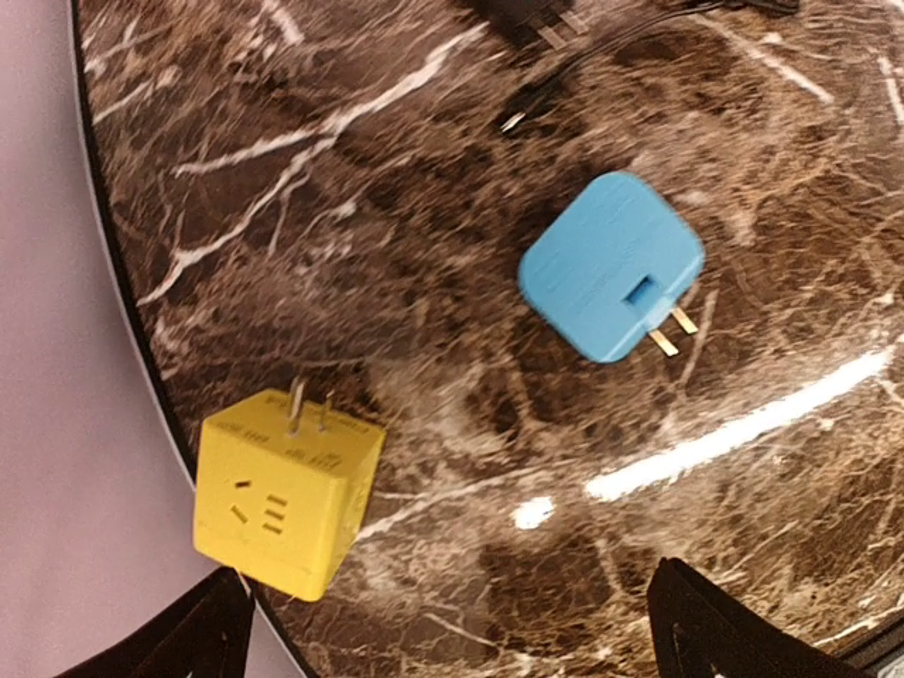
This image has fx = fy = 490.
To get the blue plug at (613, 264) out of the picture by the shortest sideways route, do I slide it right or left?
Answer: Right.
Suppose the blue plug at (613, 264) is moved to where the yellow plug at (287, 465) now sits. Which way does it go in the image, right or left?
Answer: Left.
If you read the image row by row starting at the bottom edge, which of the blue plug at (613, 264) or the yellow plug at (287, 465) comes up first?
Answer: The yellow plug.
